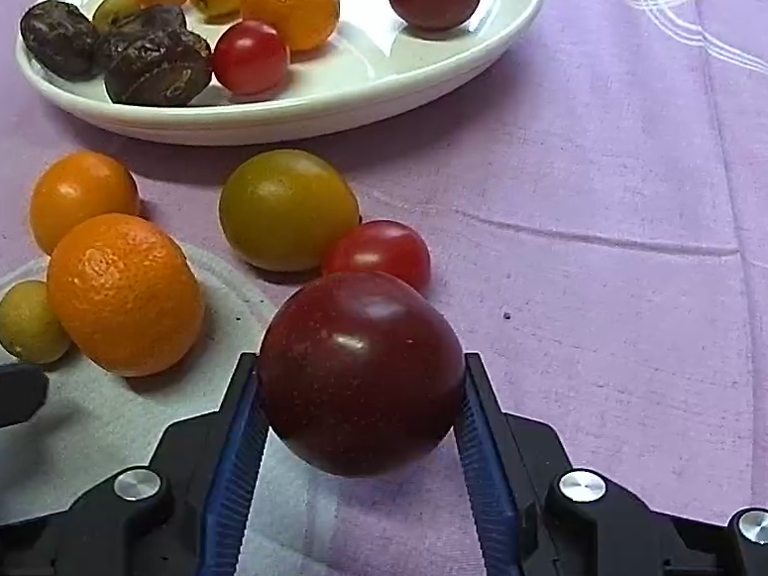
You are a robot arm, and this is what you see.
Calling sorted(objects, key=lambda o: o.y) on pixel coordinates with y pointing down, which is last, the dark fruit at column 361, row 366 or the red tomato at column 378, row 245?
the dark fruit
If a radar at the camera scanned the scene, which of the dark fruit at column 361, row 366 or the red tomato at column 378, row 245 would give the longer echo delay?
the red tomato
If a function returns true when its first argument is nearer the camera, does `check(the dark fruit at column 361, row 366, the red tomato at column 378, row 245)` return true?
yes
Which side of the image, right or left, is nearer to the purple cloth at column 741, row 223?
right
